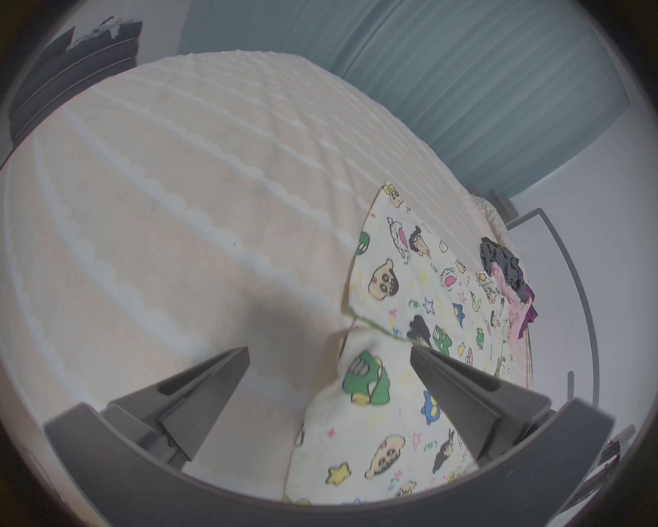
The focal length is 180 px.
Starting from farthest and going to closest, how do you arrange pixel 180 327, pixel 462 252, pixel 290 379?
pixel 462 252
pixel 290 379
pixel 180 327

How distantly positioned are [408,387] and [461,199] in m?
0.861

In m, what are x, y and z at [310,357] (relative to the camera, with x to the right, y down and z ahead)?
(-0.013, 0.070, 0.122)

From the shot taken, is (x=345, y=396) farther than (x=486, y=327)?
No

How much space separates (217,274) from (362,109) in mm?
709

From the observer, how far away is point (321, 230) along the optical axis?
0.175 m

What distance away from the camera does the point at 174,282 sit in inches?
3.77

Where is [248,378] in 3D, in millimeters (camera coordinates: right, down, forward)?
(-52, 74, 97)

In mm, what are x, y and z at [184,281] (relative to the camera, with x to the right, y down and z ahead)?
(-97, 12, 99)

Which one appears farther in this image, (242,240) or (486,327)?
(486,327)

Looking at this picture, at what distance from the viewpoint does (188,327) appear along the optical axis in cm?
9.1

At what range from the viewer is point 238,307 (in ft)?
0.368

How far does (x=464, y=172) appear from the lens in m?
1.141

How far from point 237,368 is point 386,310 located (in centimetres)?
14.2

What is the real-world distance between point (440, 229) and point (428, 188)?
16.0cm

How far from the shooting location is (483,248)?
0.512m

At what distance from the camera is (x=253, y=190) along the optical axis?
15.4 cm

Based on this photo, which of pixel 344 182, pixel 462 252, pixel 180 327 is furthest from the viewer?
pixel 462 252

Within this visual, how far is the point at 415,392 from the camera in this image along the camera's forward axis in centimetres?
14.6

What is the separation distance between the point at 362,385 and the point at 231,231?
16.2 centimetres

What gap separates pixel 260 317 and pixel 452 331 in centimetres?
25.7

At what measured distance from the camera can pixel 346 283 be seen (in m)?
0.165
